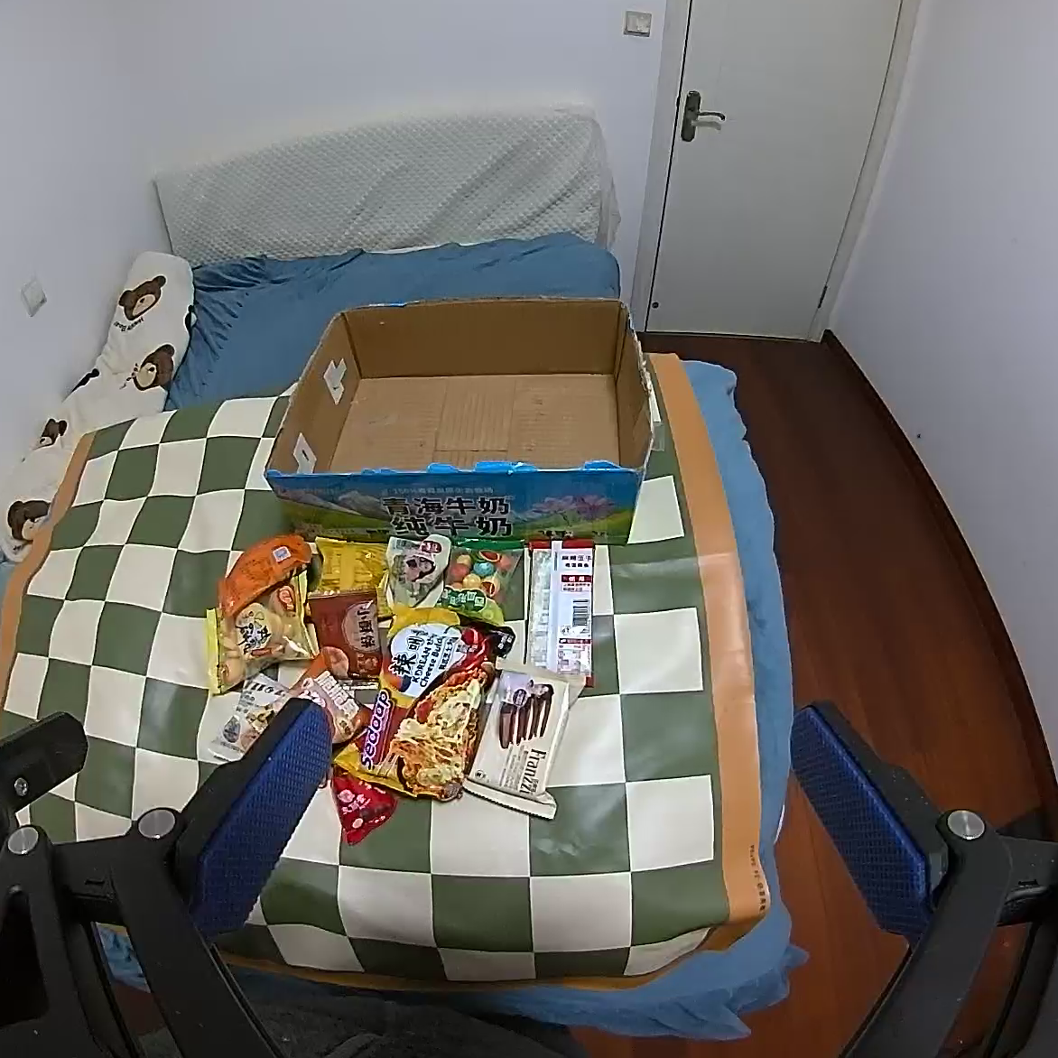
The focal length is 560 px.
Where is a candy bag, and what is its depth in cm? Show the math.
Location: (480, 569)
Edge pixels: (469, 615), (490, 541)
Span in pixels = sqrt((490 - 469)^2 + (615 - 541)^2) = 77 px
Actual span: about 7.1 cm
Depth = focal length * actual span / span in pixels = 560 * 7.1 / 77 = 51.6 cm
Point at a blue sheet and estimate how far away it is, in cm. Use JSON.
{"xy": [255, 353], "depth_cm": 120.8}
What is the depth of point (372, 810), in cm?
40.1
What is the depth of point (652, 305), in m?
1.956
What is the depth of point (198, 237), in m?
1.340
